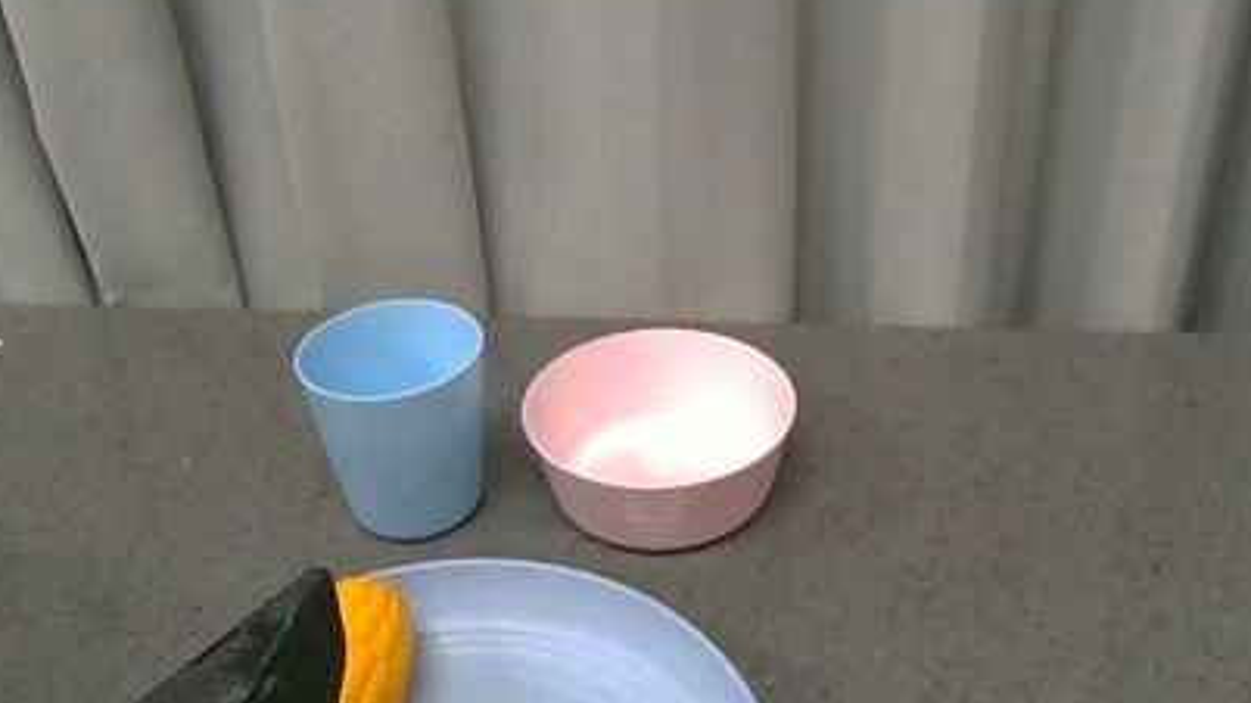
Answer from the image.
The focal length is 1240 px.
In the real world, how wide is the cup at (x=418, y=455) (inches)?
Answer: Looks like 2.6 in.
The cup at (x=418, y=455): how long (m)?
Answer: Looks like 0.101 m.
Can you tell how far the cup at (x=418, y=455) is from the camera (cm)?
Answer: Around 50.5 cm.
